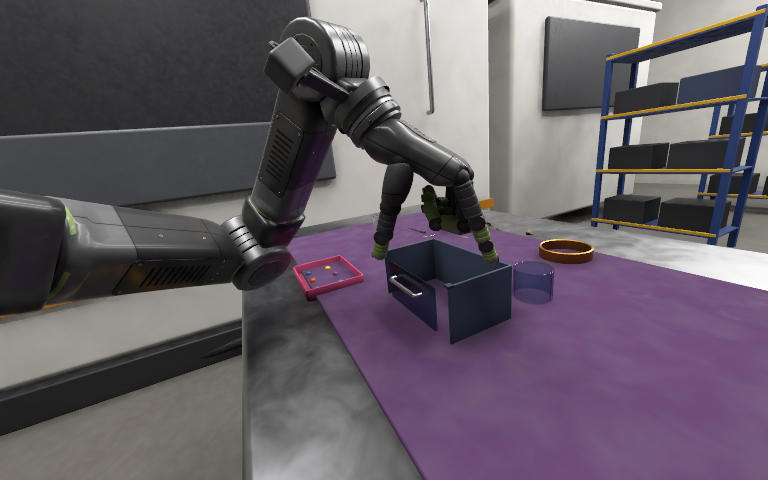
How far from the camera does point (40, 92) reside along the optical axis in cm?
119.1

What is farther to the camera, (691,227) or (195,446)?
(691,227)

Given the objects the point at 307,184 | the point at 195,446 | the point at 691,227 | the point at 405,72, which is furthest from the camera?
the point at 691,227

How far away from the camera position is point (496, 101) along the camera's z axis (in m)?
2.823

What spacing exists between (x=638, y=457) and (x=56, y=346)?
2164 mm

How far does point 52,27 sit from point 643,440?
2.065 meters

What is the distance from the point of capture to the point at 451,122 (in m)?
2.099

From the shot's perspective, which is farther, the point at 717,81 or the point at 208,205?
the point at 717,81

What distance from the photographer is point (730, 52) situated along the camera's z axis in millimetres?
4357

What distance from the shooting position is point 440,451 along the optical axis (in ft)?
0.740

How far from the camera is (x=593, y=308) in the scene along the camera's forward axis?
38.6 cm

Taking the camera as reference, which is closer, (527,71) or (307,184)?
(307,184)

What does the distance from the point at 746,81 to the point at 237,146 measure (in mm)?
3262

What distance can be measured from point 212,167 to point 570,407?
5.591ft

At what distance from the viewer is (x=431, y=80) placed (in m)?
1.860

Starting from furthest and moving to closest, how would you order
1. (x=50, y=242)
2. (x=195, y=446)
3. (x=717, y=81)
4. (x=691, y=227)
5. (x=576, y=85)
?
(x=576, y=85), (x=691, y=227), (x=717, y=81), (x=195, y=446), (x=50, y=242)

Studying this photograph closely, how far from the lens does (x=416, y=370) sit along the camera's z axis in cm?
31.2

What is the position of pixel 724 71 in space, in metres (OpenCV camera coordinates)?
(2.424, -1.199, 2.062)

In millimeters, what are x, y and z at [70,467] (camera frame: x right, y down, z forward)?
(-1254, 910, 1158)

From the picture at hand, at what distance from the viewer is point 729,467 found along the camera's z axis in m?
0.194

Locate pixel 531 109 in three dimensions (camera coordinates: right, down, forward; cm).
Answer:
(142.8, -126.3, 280.3)

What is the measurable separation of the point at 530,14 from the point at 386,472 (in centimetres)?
345.3

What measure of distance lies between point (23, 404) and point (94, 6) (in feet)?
5.951
